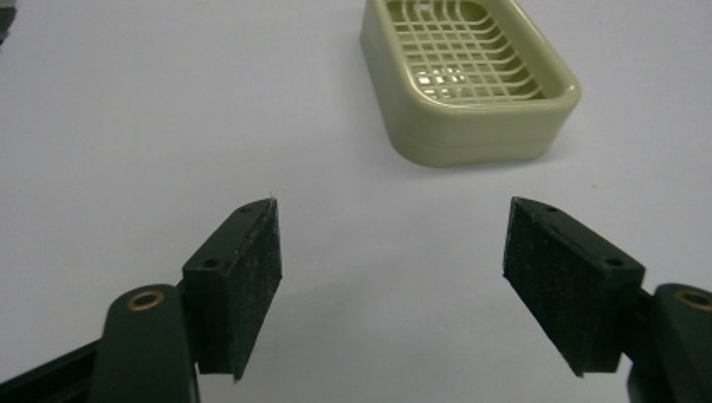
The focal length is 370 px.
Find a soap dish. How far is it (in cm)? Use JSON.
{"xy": [476, 84], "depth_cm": 18.4}
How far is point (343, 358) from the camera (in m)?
0.124
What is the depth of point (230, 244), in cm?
7.6
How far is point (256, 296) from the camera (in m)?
0.081
